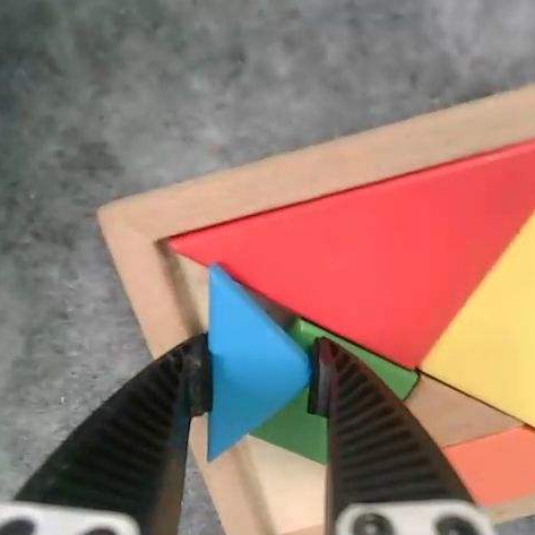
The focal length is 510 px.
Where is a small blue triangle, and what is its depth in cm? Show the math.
Pixel: (260, 368)
Endpoints: (212, 362), (307, 363)
Size in the image = √((307 − 212)² + (363 − 362)²) = 95 px
Real size ≈ 2.1 cm
Depth = focal length × real size ÷ size in the image = 510 × 2.1 ÷ 95 = 11.3 cm
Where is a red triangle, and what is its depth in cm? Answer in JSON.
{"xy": [381, 260], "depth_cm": 12.2}
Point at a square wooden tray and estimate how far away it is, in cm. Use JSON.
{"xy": [268, 498], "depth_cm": 15.4}
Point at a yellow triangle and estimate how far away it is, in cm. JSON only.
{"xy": [524, 347], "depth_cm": 13.5}
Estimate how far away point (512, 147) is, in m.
0.12
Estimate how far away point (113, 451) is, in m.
0.09
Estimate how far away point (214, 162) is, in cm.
12.1
